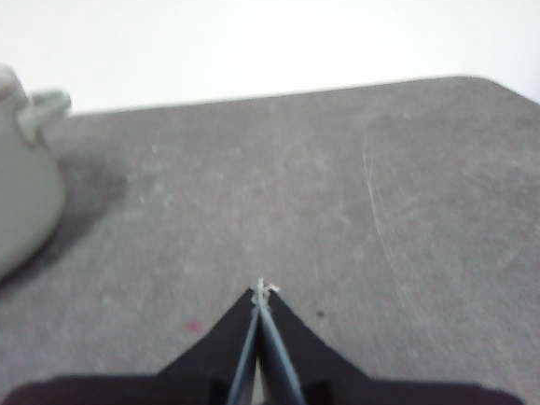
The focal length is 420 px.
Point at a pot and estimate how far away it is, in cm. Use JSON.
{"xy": [0, 180], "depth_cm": 31.5}
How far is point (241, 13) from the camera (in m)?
0.657
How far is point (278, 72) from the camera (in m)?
0.707
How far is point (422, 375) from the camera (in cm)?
24.9
